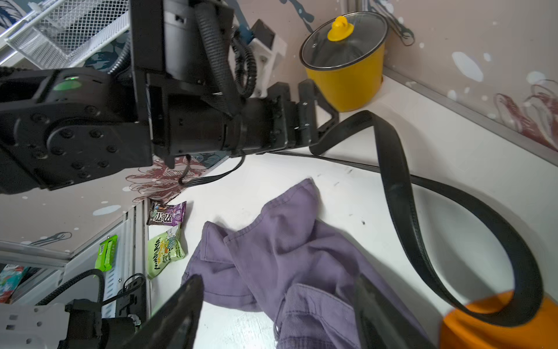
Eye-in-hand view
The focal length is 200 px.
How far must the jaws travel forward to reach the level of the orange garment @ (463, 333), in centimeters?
6.5 cm ahead.
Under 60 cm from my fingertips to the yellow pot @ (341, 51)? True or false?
true
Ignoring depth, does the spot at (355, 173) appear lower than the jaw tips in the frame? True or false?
False.
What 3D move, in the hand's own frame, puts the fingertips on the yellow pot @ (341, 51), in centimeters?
Move the gripper 12.1 cm right, 11.4 cm up and 37.3 cm forward.
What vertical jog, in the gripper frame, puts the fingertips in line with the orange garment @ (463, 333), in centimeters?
Shift 17.1 cm down.
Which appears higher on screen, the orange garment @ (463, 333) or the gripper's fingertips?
In the photo, the gripper's fingertips appear higher than the orange garment @ (463, 333).
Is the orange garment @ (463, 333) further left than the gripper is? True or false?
false
